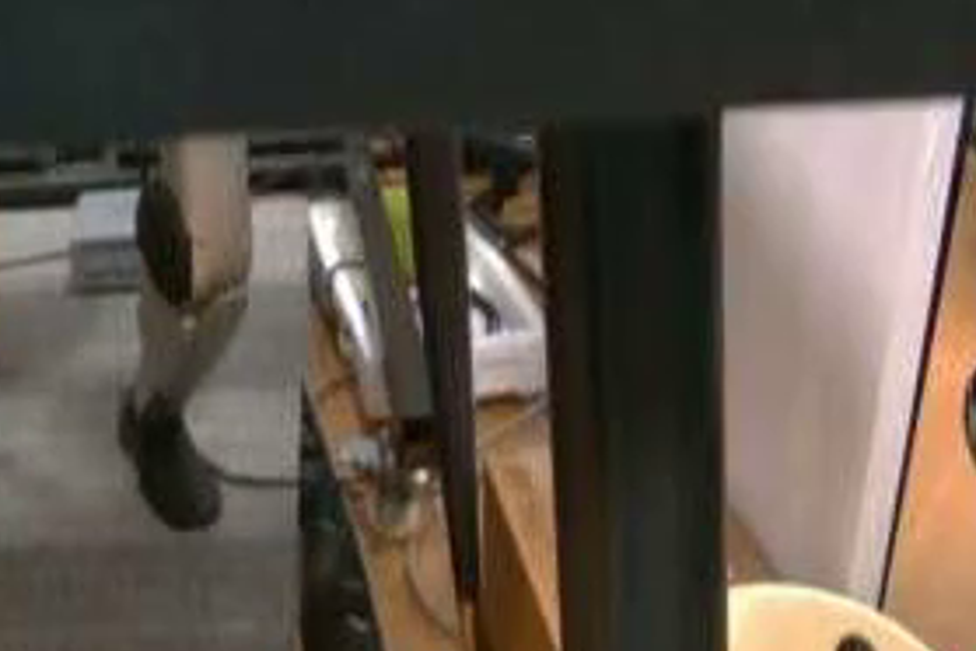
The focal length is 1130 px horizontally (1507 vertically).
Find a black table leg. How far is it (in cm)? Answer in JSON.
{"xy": [631, 190], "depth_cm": 26.5}
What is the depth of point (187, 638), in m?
1.098
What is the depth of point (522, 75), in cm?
19.5
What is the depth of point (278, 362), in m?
1.479
